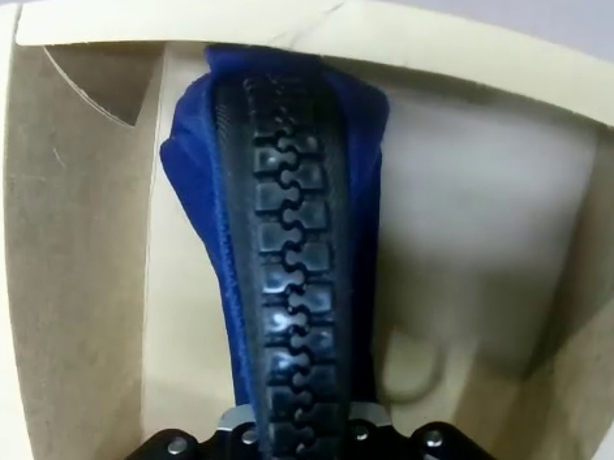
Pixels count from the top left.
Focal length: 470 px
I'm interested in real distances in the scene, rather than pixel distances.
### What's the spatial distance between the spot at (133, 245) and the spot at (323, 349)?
14.4 cm.

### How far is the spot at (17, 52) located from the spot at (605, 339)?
19.3 cm.

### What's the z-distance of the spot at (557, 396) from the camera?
13.7 cm.

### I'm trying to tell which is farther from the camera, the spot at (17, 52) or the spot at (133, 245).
The spot at (133, 245).

